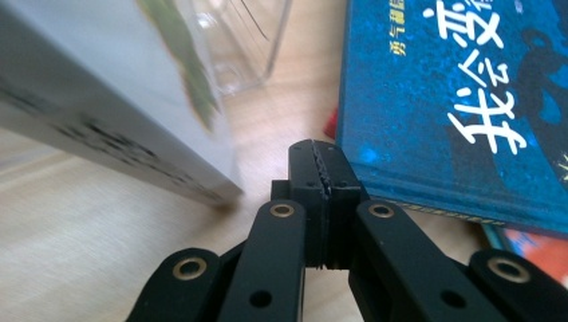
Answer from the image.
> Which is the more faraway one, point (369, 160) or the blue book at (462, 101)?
The blue book at (462, 101).
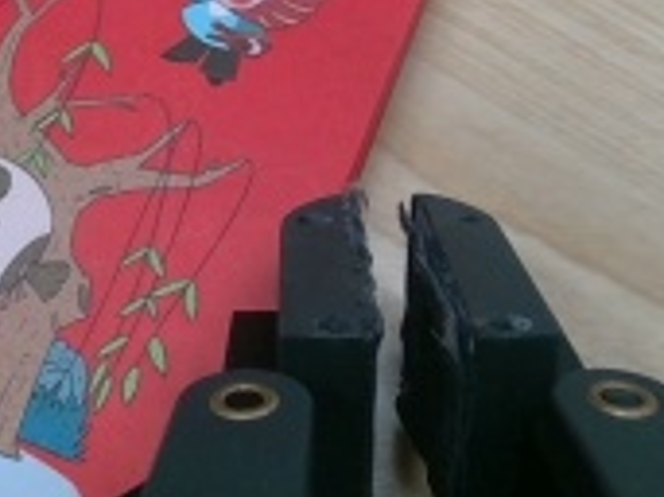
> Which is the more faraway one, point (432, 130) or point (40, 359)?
Point (432, 130).
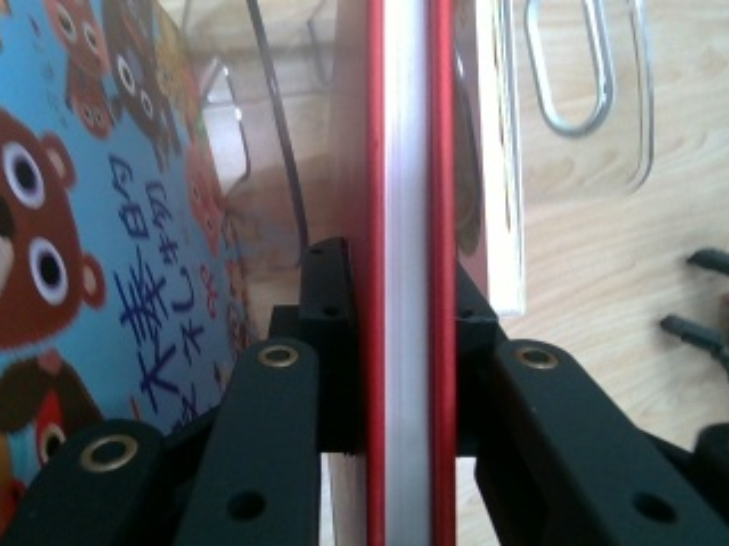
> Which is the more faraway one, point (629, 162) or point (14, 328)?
Point (629, 162).
